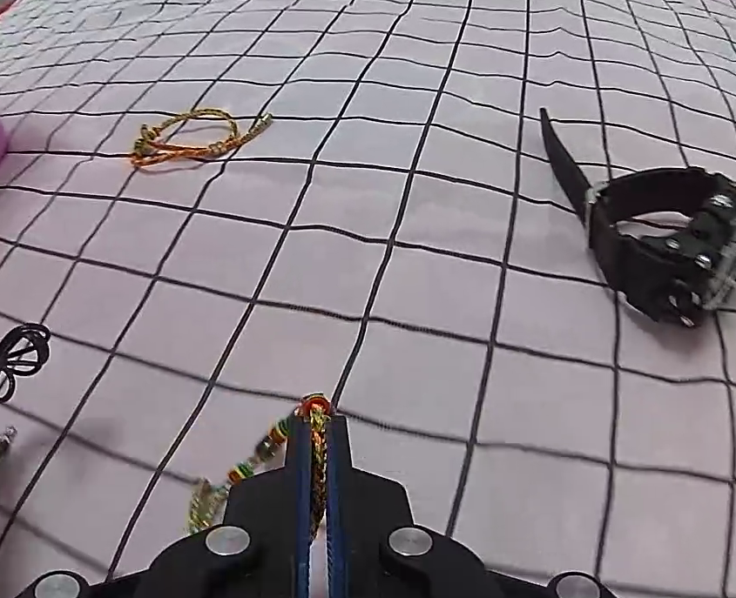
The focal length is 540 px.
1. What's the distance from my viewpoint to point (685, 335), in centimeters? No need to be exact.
18 centimeters.
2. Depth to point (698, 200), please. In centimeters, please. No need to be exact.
19 centimeters.
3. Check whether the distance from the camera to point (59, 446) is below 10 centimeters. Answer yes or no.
No.
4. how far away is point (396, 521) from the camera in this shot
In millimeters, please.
85 millimeters.
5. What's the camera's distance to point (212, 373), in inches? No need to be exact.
7 inches.
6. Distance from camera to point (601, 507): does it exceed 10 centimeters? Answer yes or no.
Yes.
